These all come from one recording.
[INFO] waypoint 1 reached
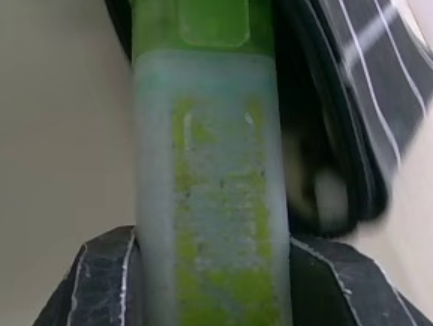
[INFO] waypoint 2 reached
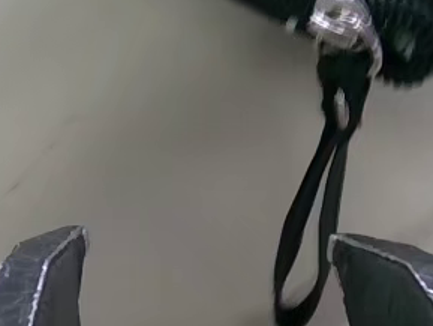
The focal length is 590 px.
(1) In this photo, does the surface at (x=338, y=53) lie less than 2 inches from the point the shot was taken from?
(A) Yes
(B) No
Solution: B
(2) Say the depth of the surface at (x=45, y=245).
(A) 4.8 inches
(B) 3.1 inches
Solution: B
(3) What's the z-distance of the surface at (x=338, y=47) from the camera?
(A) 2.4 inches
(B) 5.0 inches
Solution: B
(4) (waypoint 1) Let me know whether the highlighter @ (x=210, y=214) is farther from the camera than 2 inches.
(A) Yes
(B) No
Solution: A
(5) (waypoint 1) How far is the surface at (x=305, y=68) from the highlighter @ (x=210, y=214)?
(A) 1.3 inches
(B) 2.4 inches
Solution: A
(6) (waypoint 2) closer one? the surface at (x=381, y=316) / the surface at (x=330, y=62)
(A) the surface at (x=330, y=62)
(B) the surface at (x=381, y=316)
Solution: B
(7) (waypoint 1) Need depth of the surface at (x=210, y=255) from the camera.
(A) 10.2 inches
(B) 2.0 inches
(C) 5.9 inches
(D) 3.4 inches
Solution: D
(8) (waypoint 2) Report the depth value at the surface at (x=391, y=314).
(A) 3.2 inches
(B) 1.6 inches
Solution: A
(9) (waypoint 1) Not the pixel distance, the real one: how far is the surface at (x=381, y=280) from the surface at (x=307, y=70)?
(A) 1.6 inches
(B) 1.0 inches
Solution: A
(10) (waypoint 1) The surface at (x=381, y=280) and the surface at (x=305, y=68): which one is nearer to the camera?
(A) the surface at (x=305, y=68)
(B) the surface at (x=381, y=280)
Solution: B
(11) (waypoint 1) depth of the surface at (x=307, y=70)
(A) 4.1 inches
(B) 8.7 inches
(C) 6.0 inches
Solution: A
